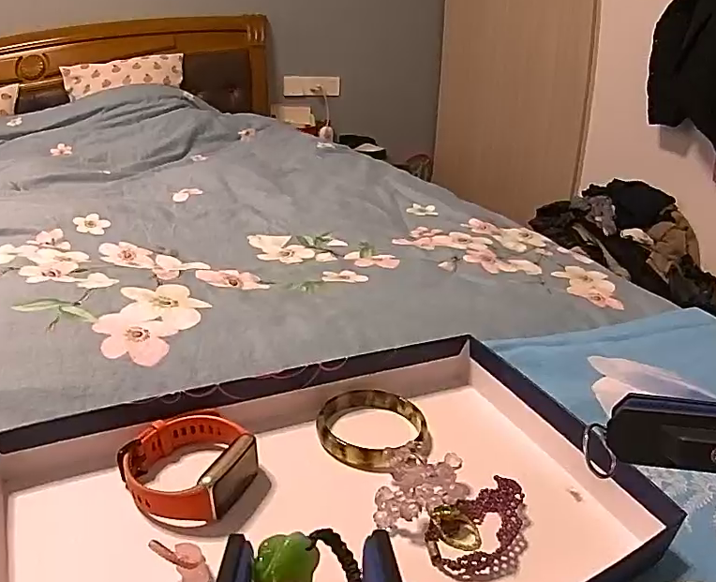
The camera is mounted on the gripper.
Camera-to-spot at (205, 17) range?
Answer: 201.6 cm
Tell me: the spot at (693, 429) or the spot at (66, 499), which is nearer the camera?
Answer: the spot at (693, 429)
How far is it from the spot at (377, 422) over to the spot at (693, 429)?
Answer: 20.1 cm
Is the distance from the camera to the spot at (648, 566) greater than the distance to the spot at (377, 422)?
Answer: no
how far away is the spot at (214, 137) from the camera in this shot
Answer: 170.0 cm
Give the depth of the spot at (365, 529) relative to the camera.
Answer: 25.0 cm
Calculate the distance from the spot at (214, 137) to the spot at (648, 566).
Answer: 169.0 cm
